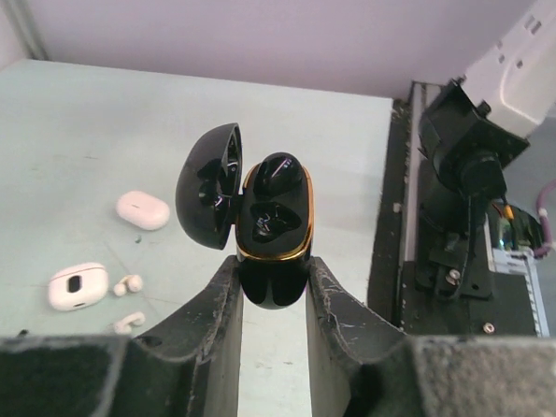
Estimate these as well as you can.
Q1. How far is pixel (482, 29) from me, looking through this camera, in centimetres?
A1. 59.2 centimetres

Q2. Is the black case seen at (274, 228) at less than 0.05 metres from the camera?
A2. No

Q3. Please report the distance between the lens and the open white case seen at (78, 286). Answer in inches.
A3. 14.8 inches

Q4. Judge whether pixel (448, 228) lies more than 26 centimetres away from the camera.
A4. Yes

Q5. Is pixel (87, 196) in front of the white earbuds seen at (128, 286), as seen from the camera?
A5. No

